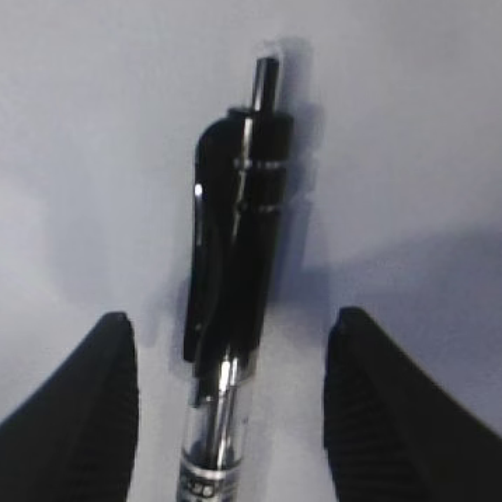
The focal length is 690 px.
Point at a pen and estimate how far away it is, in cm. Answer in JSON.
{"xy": [244, 149], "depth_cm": 11.5}
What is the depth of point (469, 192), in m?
0.120
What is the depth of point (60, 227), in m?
0.132
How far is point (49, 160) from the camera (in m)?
0.130
